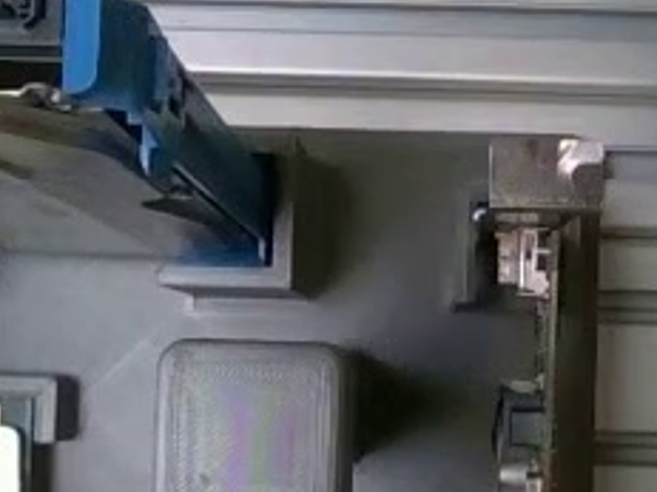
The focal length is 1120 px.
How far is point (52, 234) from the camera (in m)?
0.269
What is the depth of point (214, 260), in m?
0.283
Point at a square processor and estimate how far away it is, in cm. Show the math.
Location: (257, 416)
Endpoints: (157, 437), (351, 437)
Size in the image = 351 - 157 = 194 px
Real size: about 2.9 cm
Depth = focal length * real size / size in the image = 1120 * 2.9 / 194 = 16.7 cm
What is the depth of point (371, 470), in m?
0.304
